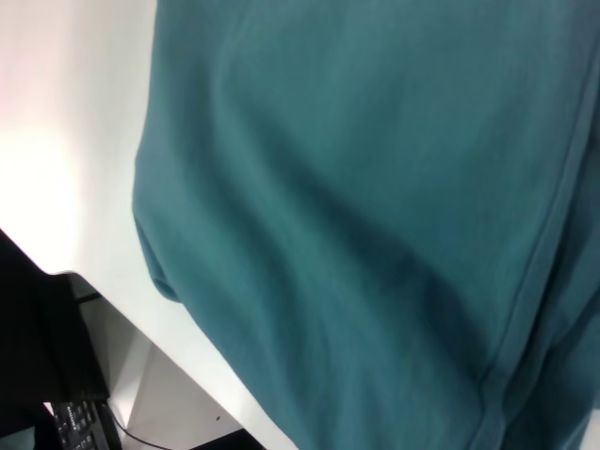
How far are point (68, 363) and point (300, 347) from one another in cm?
59.9

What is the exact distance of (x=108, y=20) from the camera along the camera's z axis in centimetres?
42.8

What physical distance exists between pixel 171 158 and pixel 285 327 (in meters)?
0.11

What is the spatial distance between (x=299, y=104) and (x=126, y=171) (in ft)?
0.63

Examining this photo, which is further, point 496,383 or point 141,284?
point 141,284

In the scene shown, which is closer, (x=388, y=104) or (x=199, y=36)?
(x=388, y=104)

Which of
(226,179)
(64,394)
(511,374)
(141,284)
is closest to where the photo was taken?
(511,374)

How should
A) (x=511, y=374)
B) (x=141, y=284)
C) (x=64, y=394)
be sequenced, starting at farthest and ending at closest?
(x=64, y=394) → (x=141, y=284) → (x=511, y=374)

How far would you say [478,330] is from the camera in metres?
0.22

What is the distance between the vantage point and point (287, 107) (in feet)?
0.87

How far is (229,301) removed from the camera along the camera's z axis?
27.2 cm

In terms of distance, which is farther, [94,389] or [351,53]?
[94,389]

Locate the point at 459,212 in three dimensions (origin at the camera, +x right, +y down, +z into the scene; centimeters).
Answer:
(6.3, -0.5, 22.7)

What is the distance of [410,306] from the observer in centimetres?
22.6

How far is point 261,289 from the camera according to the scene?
10.18 inches

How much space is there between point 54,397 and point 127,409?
121 millimetres

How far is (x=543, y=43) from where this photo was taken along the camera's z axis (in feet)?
0.69

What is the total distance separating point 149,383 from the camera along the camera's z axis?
2.571 feet

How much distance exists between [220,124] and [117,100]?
173mm

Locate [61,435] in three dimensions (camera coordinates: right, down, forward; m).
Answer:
(-0.363, 0.321, 0.880)

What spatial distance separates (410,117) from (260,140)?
70 millimetres

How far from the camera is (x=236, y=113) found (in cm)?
27.3

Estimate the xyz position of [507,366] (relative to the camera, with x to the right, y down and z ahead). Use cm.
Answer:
(7.7, 5.3, 21.4)
